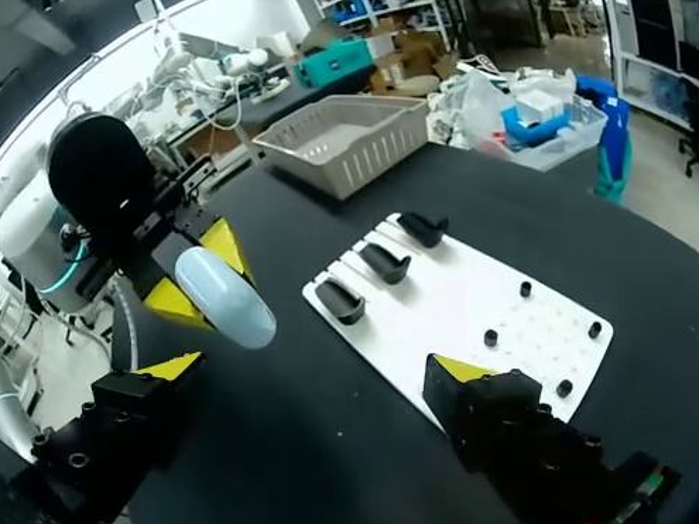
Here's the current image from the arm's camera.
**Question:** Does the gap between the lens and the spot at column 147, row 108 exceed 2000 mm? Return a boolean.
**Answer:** False

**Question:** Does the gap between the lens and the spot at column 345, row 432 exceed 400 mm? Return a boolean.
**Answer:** False

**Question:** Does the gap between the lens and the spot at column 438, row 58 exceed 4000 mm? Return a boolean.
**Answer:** False

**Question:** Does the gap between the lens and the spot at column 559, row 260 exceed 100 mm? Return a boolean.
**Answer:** True

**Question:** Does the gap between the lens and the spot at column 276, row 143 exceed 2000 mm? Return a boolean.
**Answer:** False

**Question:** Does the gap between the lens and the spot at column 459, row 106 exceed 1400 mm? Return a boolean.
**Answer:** False

